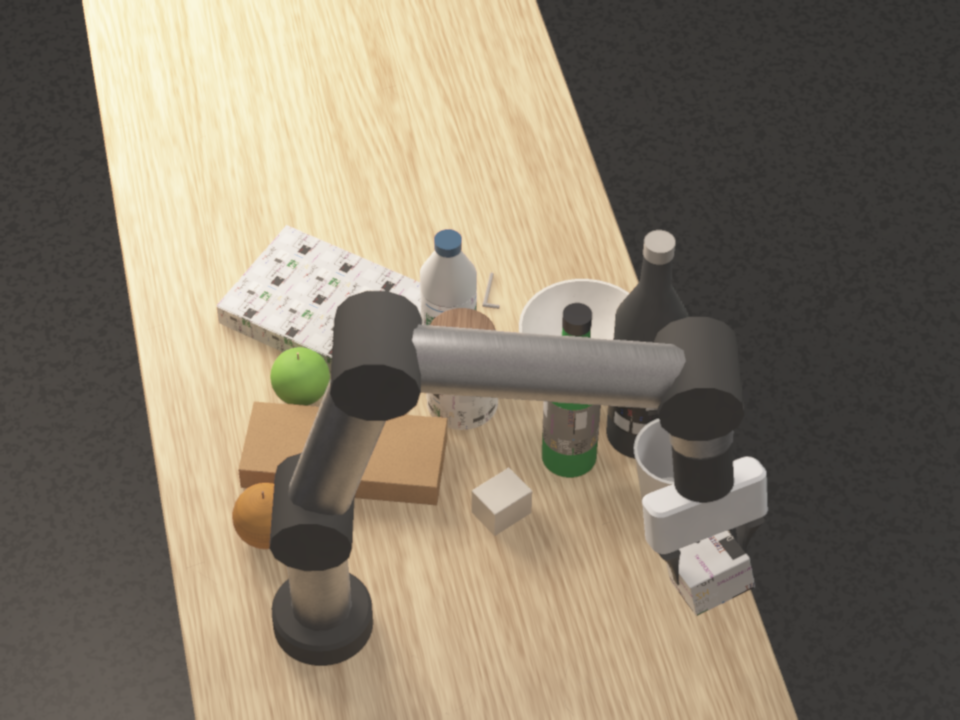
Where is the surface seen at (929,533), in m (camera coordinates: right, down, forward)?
(0.689, 0.266, 3.293)

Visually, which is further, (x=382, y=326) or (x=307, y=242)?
(x=307, y=242)

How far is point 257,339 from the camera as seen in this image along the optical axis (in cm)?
241.8

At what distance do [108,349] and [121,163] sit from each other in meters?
0.965

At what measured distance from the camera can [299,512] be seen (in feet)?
6.492

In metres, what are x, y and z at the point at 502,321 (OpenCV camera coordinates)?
(0.026, -0.044, 2.440)

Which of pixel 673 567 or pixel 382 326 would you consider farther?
pixel 673 567

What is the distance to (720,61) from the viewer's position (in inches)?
156.88

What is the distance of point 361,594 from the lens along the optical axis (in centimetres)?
215.7

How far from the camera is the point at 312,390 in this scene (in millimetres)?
2322

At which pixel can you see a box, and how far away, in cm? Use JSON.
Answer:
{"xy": [712, 572], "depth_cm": 206.9}

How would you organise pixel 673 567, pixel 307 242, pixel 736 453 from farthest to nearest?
pixel 736 453, pixel 307 242, pixel 673 567

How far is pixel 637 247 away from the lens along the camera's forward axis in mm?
3678

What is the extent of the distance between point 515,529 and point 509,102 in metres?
0.652

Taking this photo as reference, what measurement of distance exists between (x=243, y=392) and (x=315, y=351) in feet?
0.299

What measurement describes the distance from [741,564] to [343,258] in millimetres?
645

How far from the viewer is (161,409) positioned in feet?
7.725

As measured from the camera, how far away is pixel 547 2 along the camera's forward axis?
161.03 inches
